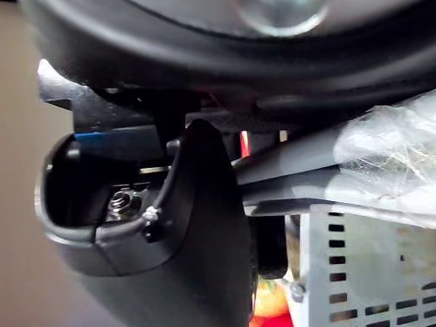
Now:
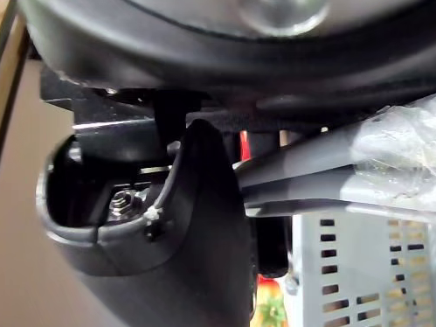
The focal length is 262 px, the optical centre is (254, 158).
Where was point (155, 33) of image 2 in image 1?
moved
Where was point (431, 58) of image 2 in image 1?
on the gripper
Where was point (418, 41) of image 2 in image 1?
on the gripper
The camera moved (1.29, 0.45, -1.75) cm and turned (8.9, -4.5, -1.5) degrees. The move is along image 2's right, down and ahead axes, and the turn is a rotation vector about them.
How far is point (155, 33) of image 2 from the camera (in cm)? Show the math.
In image 1: it moved, so can't triangulate
Estimated depth ≈ 4.7 cm
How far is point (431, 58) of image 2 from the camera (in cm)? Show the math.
In image 1: it moves with the camera, so can't triangulate
Estimated depth ≈ 5.1 cm
